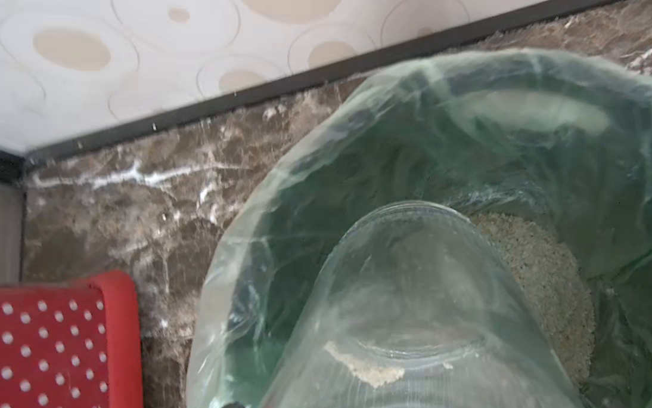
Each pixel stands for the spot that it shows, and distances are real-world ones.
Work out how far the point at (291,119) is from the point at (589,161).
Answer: Around 344 mm.
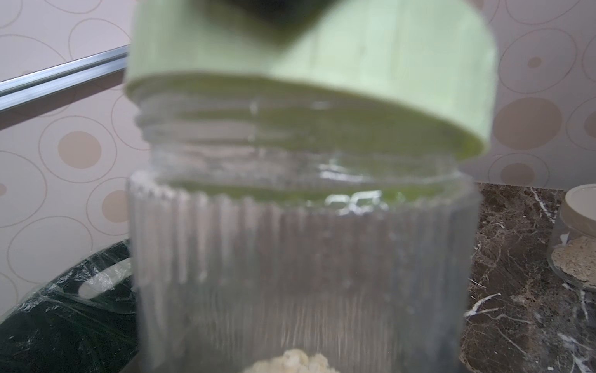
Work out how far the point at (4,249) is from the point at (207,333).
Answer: Around 526 mm.
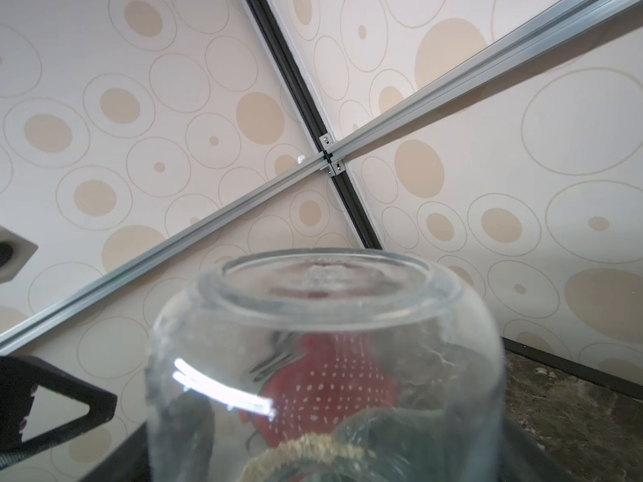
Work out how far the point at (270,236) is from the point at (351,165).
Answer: Around 242 mm.
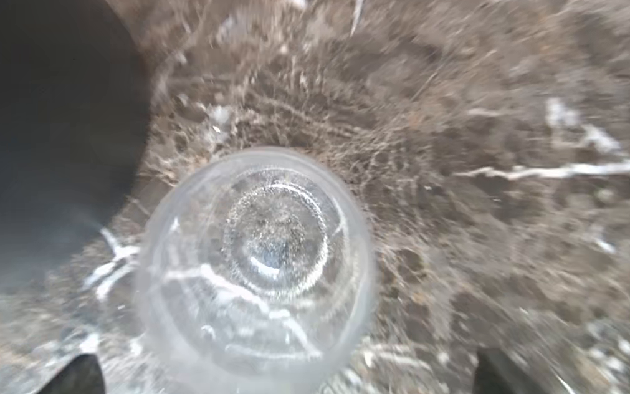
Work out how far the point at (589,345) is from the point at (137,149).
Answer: Around 263 mm.
